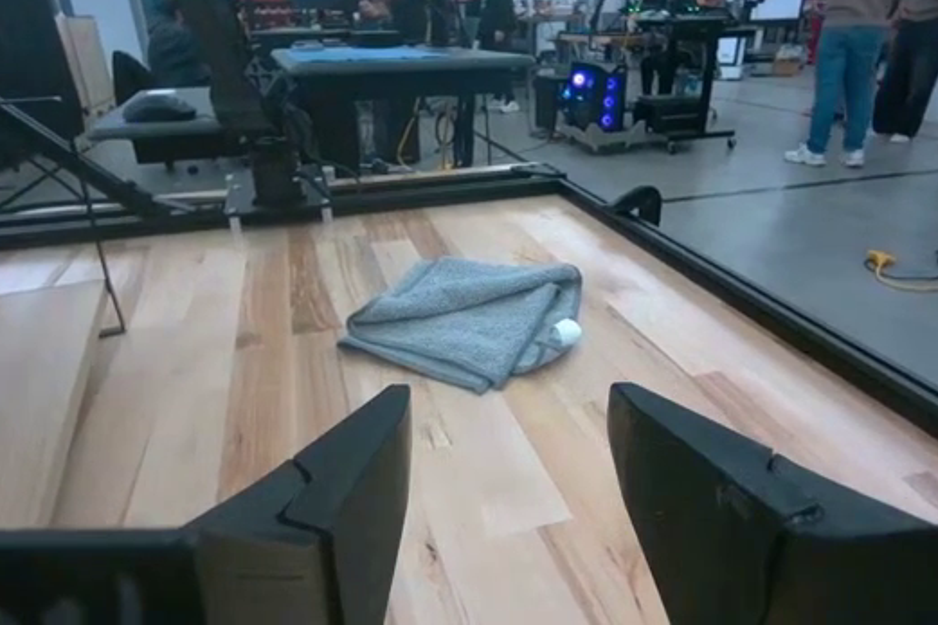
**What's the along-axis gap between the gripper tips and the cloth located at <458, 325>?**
0.319m

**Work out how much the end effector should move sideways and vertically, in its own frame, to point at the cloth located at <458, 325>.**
left: 0.008m, down: 0.118m

